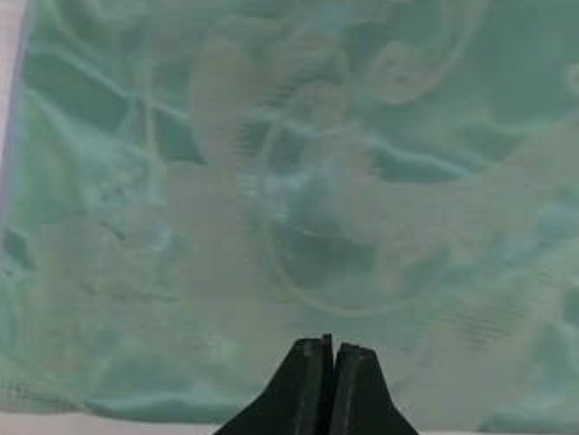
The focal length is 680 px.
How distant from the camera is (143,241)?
0.682 ft

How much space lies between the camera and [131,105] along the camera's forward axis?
187mm

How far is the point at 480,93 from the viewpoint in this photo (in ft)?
0.669

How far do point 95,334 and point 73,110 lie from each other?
0.073 metres

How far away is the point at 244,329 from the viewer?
0.748 feet

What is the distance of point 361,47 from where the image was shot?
0.190m

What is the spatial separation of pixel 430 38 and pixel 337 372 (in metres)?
0.110

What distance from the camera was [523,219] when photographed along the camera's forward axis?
230 millimetres

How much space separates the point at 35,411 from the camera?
23.4 cm

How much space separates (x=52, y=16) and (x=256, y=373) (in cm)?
12.8

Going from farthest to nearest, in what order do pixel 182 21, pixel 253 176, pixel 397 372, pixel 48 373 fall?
pixel 397 372, pixel 48 373, pixel 253 176, pixel 182 21

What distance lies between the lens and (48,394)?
9.03 inches

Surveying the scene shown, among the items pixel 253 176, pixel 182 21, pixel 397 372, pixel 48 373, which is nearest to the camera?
pixel 182 21

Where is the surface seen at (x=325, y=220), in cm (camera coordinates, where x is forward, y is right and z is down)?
(21.5, 1.2, 0.1)

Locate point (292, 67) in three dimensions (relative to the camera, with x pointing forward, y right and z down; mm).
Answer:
(189, 1, -40)

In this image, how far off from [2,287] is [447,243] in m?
0.142

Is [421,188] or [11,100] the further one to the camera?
[421,188]

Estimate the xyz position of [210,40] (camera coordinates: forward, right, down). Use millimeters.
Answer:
(182, -20, -45)

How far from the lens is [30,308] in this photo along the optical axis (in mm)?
213

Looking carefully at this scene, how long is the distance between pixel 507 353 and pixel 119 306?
14.8 cm

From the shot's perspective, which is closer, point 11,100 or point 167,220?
point 11,100

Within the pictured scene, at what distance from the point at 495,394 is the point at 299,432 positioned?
0.648 ft

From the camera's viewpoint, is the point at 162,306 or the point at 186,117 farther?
the point at 162,306
